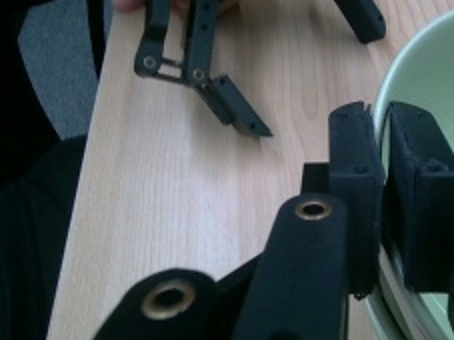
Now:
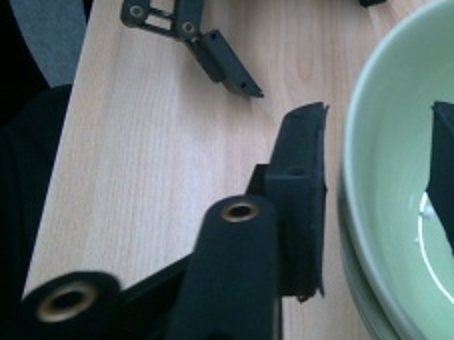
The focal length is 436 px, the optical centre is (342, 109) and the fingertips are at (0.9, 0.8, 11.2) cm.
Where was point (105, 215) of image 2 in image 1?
[123, 261]
